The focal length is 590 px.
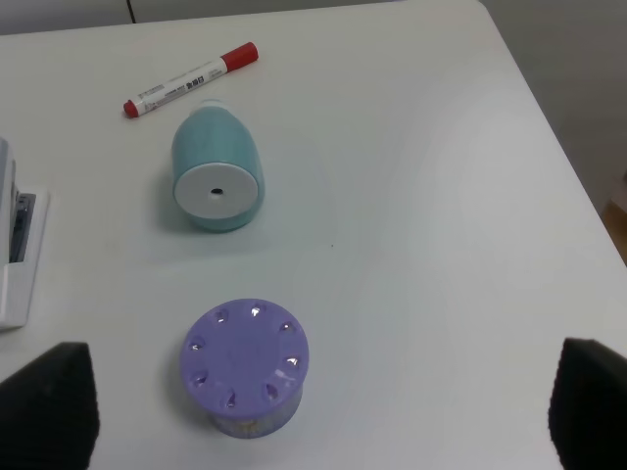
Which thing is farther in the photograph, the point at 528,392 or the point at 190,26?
the point at 190,26

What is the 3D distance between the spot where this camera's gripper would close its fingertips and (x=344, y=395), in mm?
280

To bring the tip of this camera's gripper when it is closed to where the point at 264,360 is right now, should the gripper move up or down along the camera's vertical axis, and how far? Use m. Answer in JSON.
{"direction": "down", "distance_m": 0.041}

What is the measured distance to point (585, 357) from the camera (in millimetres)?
108

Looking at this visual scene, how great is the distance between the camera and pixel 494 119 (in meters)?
0.549

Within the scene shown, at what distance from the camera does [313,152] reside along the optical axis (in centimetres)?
52.8

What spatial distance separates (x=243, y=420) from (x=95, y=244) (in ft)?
0.711

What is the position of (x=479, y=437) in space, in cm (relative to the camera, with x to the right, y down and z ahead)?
(10.5, 12.4, 37.2)

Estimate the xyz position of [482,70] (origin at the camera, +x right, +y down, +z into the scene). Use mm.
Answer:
(171, -169, 595)

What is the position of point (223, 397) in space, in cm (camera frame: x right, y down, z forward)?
(-4.9, 8.9, 33.2)

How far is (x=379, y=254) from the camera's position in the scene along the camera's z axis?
0.459 m

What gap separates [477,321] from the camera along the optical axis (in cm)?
42.1

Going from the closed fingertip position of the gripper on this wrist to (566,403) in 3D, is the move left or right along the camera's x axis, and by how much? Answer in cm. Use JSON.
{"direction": "right", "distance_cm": 4.5}

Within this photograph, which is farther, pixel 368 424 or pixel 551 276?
pixel 551 276

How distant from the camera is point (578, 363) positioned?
110 mm

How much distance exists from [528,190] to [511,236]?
5.4 centimetres

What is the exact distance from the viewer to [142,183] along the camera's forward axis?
0.509 m

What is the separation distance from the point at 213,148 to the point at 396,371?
19.7cm

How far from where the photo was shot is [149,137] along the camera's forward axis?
1.785 ft

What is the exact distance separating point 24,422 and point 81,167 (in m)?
0.467

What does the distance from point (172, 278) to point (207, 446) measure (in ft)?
0.433

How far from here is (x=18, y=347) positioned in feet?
1.365

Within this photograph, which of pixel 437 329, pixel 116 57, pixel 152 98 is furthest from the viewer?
pixel 116 57

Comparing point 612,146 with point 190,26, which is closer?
point 190,26

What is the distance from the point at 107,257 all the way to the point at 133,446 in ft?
0.506

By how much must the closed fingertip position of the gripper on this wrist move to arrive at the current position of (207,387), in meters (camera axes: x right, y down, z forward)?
(-0.064, 0.054, 0.217)

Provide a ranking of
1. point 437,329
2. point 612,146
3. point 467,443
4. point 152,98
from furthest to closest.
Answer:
point 612,146 → point 152,98 → point 437,329 → point 467,443
